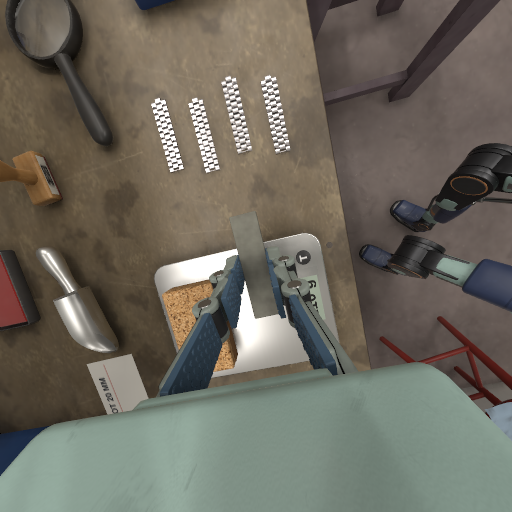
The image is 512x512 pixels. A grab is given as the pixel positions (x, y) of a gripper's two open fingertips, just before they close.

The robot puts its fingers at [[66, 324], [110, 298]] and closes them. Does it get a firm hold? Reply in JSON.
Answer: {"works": true}

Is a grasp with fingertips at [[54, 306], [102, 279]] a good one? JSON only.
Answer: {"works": true}

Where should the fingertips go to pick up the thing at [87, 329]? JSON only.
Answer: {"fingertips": [[59, 316], [110, 292]]}

